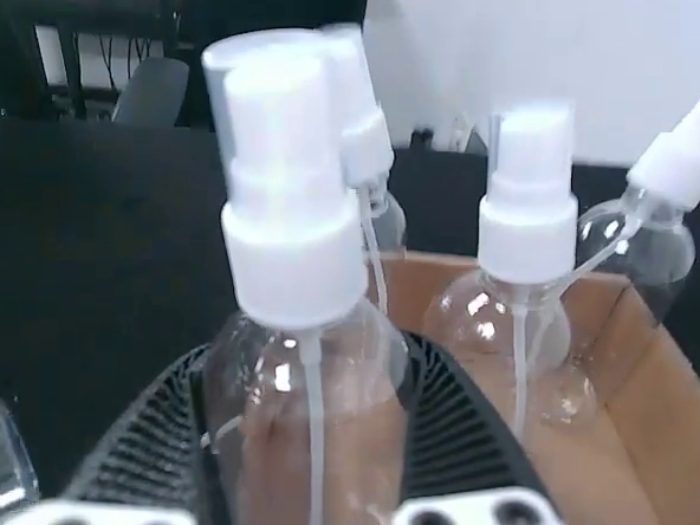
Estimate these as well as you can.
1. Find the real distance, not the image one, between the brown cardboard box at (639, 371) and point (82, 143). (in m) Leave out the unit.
0.362
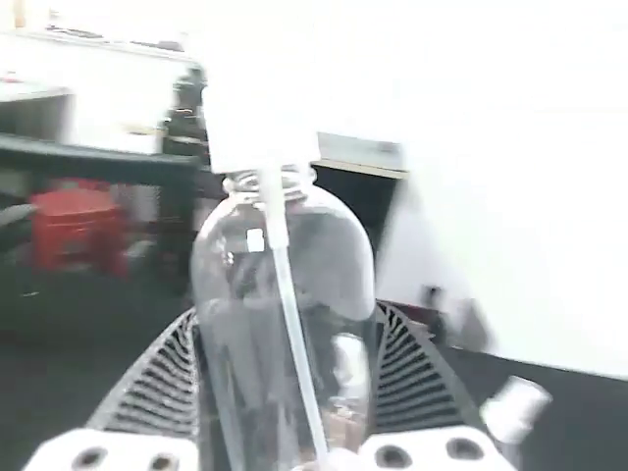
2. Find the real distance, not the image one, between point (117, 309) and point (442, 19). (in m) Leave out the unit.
1.622
